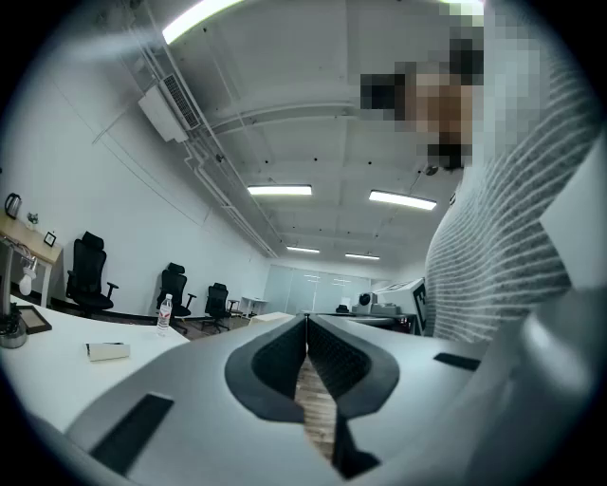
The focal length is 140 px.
> When you look at this photo, can you tell me which of the two, the spot at pixel column 197, row 302 or the spot at pixel column 256, row 140, is positioned farther away from the camera that took it?
The spot at pixel column 197, row 302.
> Checking: how far is the spot at pixel column 333, row 233 from my camera right now (metres)?
About 5.29 m.
> What distance separates the spot at pixel column 205, row 211 from the camera (metres)?
About 2.94 m.
> the spot at pixel column 203, row 259 vs the spot at pixel column 368, row 217, which is further away
The spot at pixel column 368, row 217.
> Given 2.2 m, is the spot at pixel column 203, row 252 nearer the camera than that? (Y/N)
N.
